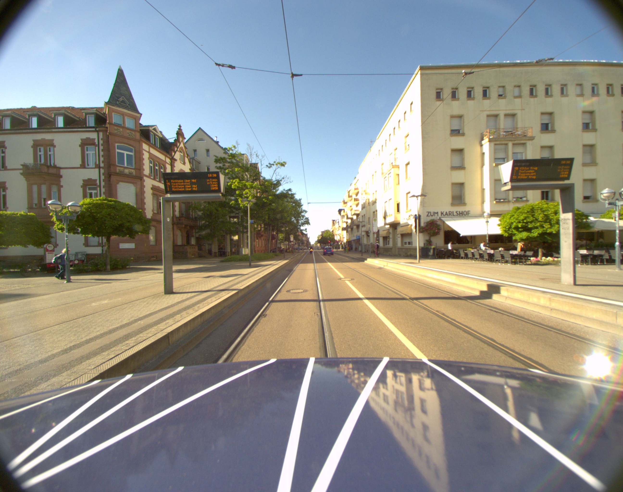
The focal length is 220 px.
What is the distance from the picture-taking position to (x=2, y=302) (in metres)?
7.42

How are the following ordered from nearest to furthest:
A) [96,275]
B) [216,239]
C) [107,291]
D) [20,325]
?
1. [20,325]
2. [107,291]
3. [96,275]
4. [216,239]

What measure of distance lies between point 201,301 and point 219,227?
2882 cm

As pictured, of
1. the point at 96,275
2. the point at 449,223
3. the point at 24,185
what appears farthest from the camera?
the point at 24,185

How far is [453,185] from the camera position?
21421mm

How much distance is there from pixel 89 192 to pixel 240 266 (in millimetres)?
18815

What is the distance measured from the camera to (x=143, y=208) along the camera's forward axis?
23.7m

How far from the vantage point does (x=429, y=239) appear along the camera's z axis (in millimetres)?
21170

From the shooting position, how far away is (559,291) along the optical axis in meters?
6.00

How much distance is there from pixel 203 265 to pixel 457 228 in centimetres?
2299

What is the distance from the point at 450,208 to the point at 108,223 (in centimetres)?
2738

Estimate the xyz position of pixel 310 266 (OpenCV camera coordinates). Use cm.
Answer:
(-19, 148, 1780)

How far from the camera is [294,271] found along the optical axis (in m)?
14.8

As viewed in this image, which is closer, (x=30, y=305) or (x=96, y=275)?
(x=30, y=305)

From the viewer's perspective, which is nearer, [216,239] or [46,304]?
[46,304]

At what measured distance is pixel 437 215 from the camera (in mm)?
21163

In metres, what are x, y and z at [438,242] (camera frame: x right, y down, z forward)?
(12.14, -0.54, 21.17)

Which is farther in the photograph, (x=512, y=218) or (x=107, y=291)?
(x=512, y=218)

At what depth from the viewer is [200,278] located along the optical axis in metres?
10.7

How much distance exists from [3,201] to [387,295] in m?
37.3

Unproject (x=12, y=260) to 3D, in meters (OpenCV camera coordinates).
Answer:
(-29.87, 1.19, 21.77)

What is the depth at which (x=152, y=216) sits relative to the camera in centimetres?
2509

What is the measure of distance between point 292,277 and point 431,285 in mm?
6638
